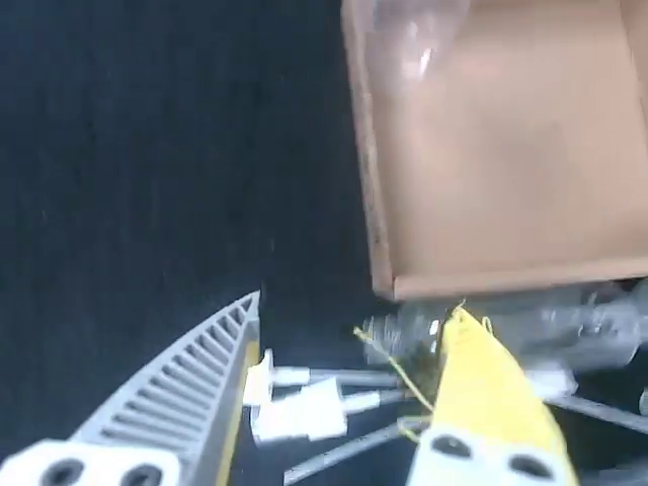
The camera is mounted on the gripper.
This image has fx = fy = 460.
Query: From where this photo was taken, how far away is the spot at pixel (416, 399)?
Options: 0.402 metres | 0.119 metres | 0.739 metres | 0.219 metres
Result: 0.219 metres
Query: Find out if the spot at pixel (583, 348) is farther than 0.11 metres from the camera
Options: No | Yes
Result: Yes
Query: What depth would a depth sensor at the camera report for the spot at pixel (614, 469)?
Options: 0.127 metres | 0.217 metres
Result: 0.217 metres
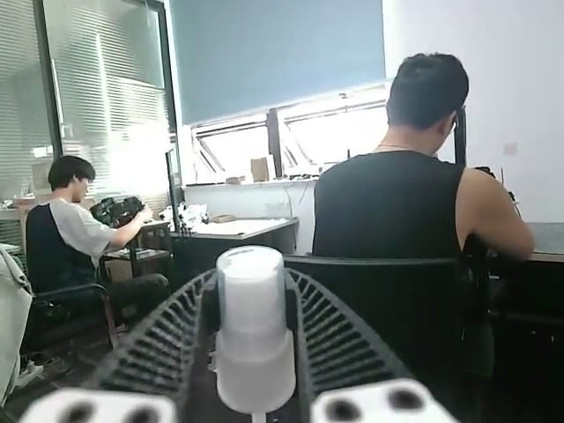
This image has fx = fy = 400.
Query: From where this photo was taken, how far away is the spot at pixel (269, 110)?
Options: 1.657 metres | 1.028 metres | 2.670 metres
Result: 2.670 metres
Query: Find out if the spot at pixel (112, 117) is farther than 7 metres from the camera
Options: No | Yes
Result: No
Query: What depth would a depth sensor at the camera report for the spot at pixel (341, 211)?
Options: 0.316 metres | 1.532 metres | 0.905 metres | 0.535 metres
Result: 0.905 metres
